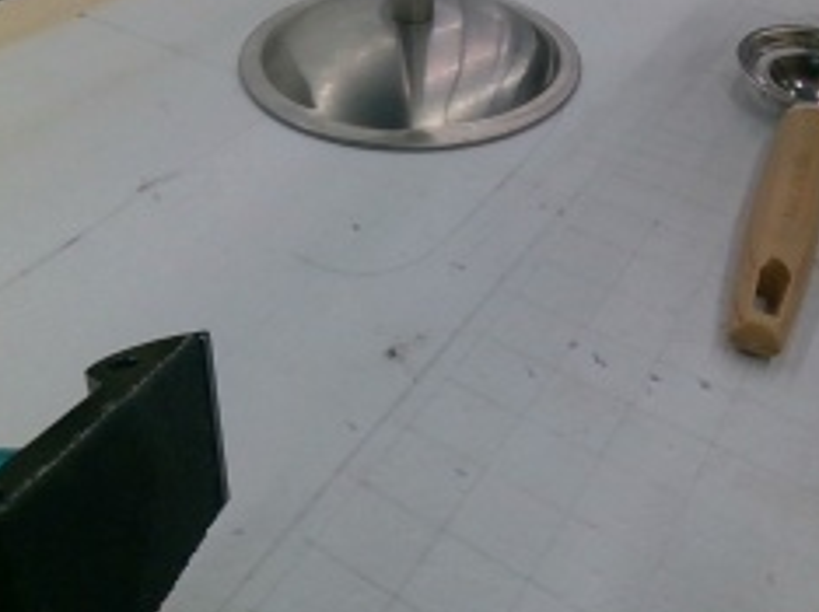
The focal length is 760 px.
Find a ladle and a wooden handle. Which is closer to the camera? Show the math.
Ladle: pixel (813, 68), depth ≈ 33.7 cm
Wooden handle: pixel (789, 211), depth ≈ 25.2 cm
Comparison: 25.2 < 33.7
Closer: wooden handle
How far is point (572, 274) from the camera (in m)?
0.25
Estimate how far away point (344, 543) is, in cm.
17.5
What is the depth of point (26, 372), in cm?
20.4
